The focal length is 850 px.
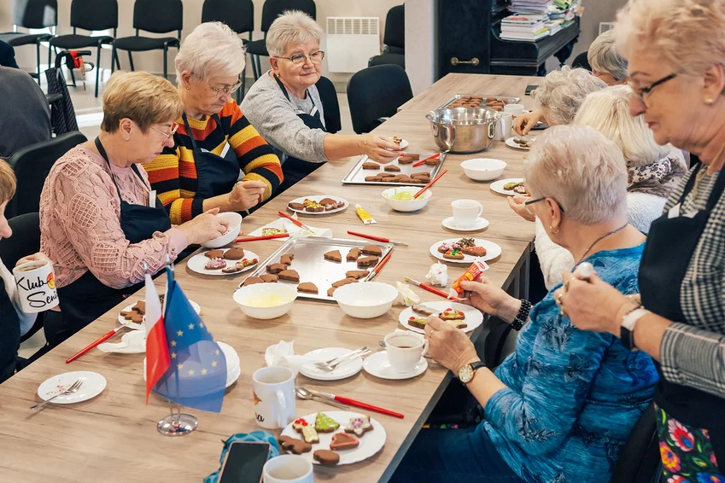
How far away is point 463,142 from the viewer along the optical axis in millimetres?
3648

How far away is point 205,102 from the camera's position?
9.84 feet

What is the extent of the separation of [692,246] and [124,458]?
3.62 ft

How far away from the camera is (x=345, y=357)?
196cm

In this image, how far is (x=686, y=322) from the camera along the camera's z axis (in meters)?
1.41

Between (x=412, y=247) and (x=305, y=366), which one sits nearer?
(x=305, y=366)

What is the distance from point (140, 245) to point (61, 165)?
314 mm

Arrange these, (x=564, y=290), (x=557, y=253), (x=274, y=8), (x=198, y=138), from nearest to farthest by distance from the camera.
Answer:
1. (x=564, y=290)
2. (x=557, y=253)
3. (x=198, y=138)
4. (x=274, y=8)

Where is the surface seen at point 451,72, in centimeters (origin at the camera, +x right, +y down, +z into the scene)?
(60, -114, 578)

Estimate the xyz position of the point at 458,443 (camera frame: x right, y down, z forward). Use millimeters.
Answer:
(224, 470, 1978)

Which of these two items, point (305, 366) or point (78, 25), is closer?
point (305, 366)

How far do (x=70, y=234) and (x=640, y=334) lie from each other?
1.64 m

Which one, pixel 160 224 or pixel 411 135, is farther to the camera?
pixel 411 135

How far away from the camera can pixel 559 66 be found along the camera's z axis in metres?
7.59

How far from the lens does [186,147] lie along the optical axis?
10.1 feet

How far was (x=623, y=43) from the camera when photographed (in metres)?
1.47

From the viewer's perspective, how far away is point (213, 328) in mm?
2146

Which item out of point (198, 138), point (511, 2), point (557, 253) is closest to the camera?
point (557, 253)

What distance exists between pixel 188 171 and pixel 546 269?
4.58ft

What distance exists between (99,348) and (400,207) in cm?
125

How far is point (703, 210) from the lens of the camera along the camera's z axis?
1378 mm

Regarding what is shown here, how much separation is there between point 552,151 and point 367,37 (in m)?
6.86

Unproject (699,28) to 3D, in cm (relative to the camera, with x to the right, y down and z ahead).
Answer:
(52, -33, 133)
